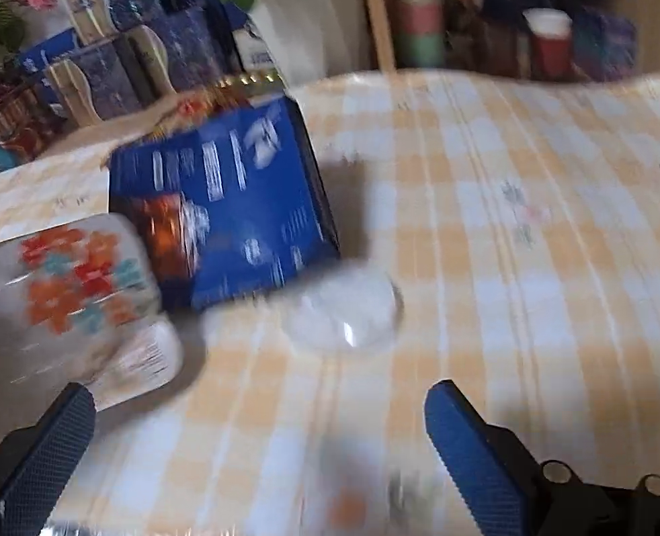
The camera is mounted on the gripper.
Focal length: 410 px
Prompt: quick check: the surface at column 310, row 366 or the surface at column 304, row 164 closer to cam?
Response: It looks like the surface at column 310, row 366 is nearer.

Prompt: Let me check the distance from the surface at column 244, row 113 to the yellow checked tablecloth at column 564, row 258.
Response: I get 24.3 cm.

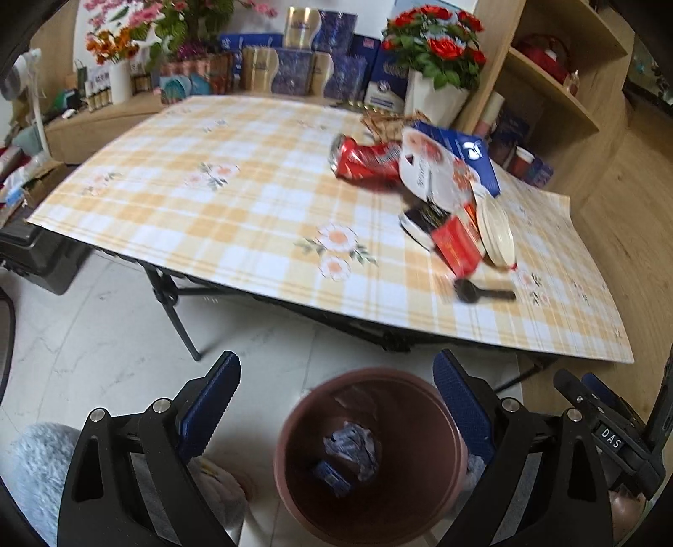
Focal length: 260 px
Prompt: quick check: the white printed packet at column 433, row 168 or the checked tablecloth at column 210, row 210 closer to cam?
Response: It looks like the checked tablecloth is nearer.

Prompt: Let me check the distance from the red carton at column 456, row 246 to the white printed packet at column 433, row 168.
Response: I get 12.8 cm.

